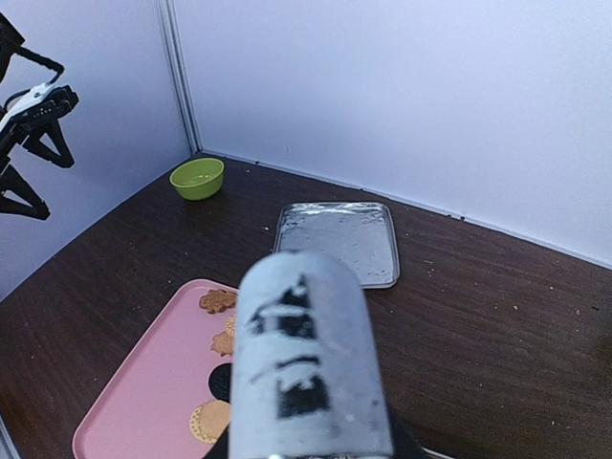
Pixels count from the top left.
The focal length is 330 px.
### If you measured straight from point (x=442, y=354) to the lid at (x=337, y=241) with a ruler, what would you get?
around 238 mm

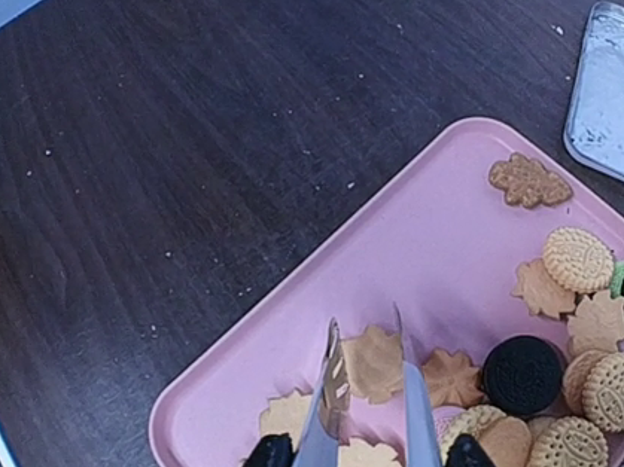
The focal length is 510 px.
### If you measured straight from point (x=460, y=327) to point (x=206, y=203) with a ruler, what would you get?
around 179 mm

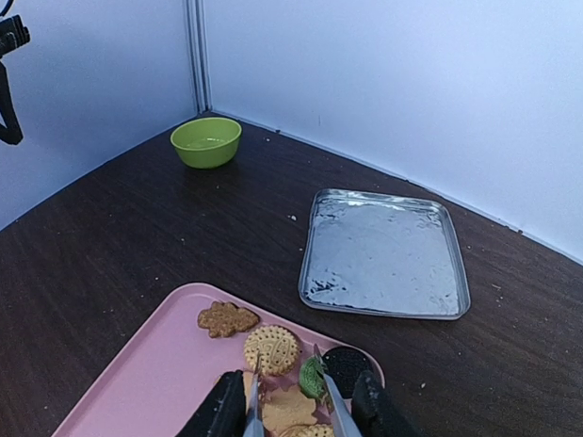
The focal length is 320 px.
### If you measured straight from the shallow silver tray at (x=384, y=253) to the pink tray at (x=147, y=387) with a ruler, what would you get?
around 288 mm

